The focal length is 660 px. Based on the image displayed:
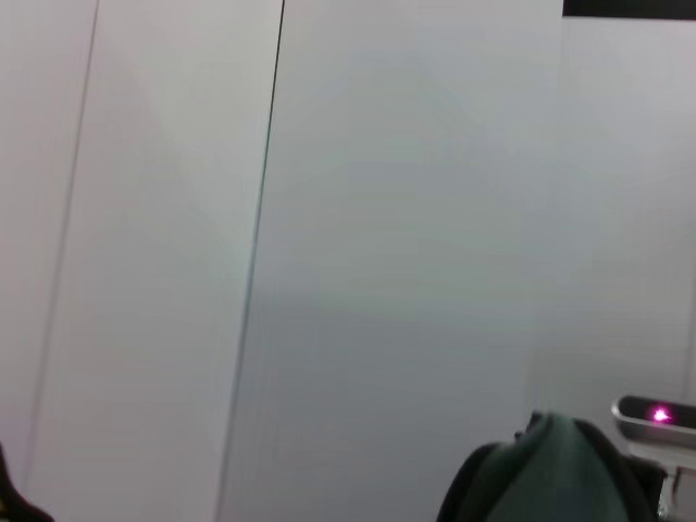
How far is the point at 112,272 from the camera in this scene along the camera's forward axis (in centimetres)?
61.7

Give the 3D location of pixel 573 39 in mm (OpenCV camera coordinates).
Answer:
(301, -290, 865)

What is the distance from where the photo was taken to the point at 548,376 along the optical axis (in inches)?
32.80

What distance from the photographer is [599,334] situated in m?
0.830

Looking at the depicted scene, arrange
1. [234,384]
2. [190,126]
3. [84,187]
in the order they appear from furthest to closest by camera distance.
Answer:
[234,384]
[190,126]
[84,187]

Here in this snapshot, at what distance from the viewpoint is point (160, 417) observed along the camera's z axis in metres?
0.717

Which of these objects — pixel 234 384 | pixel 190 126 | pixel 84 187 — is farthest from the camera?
pixel 234 384

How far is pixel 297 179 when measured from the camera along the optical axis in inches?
35.32

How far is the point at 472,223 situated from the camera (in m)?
0.861

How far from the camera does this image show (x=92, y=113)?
0.574 m

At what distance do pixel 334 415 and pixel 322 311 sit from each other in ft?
0.449

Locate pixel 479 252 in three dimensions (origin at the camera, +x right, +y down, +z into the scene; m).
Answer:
(0.179, -0.014, 0.857)

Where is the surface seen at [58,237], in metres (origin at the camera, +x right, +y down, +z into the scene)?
(-0.231, -0.022, 0.546)

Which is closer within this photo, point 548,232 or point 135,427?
point 135,427

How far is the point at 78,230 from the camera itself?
56.8 cm

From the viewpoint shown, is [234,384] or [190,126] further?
[234,384]

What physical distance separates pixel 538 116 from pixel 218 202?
0.425 meters

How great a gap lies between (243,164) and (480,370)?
39.9cm

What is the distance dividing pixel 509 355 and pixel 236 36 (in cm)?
51.1

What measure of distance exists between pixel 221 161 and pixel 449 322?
0.351 m

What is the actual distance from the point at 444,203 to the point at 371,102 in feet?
0.555

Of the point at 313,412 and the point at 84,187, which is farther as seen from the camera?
the point at 313,412

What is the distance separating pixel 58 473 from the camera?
22.44 inches
